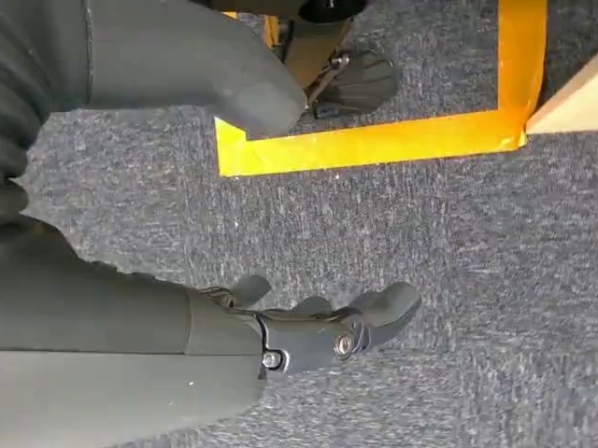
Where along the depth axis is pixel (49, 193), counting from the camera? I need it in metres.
0.942 m
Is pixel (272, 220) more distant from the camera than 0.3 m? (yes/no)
yes
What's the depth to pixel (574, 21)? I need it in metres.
0.541 m
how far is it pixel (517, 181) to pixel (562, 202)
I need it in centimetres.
6.8 cm
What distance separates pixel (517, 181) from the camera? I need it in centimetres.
58.5 cm
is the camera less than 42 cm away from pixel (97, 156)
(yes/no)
no
